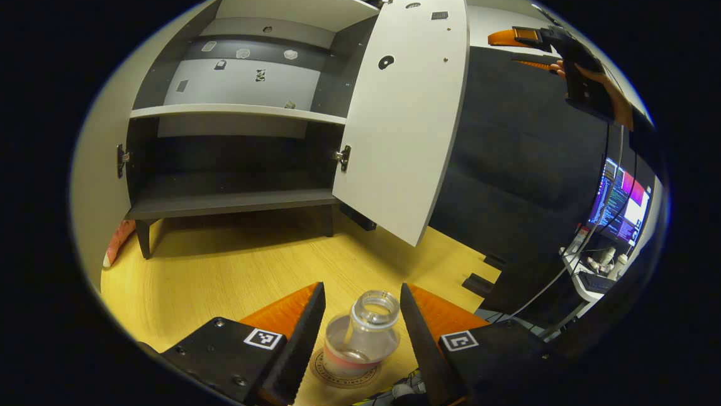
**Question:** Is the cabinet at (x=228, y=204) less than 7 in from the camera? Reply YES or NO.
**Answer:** NO

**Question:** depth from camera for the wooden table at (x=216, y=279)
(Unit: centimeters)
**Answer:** approx. 32.1 cm

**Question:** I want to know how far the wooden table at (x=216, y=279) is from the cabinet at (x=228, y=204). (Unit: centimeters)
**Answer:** approx. 18.6 cm

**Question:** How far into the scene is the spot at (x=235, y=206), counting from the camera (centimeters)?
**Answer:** approx. 34.3 cm

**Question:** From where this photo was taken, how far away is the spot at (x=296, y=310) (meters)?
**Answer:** approx. 0.103 m

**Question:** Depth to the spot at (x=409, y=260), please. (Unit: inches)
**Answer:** approx. 21.0 in

